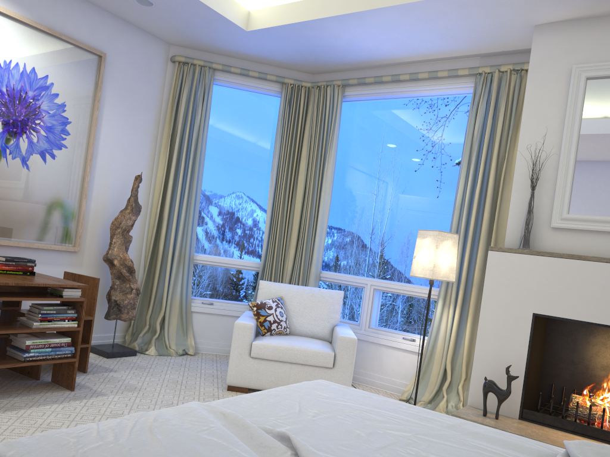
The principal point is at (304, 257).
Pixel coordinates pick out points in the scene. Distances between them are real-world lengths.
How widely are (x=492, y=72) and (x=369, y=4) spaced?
39.5 inches

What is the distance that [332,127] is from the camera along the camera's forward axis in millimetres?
4356

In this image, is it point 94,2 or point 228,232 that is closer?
point 94,2

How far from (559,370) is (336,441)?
2.62 meters

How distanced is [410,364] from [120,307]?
217cm

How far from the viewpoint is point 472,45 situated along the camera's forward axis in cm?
359

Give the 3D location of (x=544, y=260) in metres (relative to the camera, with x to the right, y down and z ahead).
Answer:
(1.35, 0.02, 2.97)

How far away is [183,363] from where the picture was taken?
3978mm

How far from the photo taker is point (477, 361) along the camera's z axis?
10.3 ft

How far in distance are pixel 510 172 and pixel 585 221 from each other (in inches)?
28.3

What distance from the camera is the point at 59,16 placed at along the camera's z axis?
3568mm

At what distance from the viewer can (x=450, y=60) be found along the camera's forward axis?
3.89m

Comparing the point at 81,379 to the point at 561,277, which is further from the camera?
the point at 81,379

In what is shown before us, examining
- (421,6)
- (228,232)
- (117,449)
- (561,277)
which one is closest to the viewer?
(117,449)

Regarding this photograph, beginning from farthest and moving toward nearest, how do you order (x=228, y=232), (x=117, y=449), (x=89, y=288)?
(x=228, y=232) → (x=89, y=288) → (x=117, y=449)

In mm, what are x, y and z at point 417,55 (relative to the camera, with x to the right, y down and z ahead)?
(824, -1483, 3872)

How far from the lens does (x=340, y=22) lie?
11.5 ft

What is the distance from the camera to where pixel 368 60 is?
13.5 feet

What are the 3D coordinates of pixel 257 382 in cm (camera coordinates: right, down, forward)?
(-30, 80, 337)

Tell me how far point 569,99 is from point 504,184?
682mm

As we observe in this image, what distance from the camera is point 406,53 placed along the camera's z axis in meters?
3.87

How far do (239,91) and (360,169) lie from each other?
1.25 m

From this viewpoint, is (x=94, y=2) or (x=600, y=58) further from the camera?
(x=94, y=2)
